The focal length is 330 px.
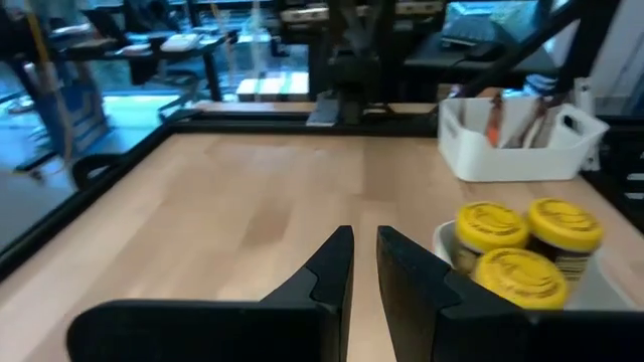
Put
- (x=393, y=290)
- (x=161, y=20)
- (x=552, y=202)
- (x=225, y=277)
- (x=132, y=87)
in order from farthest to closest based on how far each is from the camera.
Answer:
(x=132, y=87) → (x=161, y=20) → (x=225, y=277) → (x=552, y=202) → (x=393, y=290)

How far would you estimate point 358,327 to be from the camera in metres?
0.29

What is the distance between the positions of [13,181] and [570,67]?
303.1 centimetres

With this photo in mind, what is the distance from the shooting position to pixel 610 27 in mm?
477

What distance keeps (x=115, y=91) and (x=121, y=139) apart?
2.797ft

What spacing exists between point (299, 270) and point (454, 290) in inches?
1.27

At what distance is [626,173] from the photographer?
58.7cm

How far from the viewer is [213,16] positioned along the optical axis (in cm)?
309.7

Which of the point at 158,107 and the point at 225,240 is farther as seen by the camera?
the point at 158,107

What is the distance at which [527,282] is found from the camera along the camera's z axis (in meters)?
0.19

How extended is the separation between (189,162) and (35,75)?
2381 millimetres

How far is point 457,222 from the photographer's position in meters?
0.25

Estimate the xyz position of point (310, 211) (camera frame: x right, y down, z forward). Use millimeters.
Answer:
(-19, 36, 434)

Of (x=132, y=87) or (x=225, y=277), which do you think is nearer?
(x=225, y=277)

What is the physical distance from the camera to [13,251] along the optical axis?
0.36 m

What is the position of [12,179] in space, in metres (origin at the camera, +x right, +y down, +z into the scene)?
(-2.153, -0.033, 2.222)

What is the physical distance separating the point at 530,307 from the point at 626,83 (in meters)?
3.48

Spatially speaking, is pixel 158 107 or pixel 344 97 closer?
pixel 344 97

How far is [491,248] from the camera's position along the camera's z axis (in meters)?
0.22

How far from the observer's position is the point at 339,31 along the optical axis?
342 millimetres

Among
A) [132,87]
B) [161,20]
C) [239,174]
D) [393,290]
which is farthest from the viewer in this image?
[132,87]

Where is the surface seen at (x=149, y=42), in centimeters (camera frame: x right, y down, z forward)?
(-100.9, -81.4, 185.4)

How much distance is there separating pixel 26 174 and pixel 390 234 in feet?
9.97
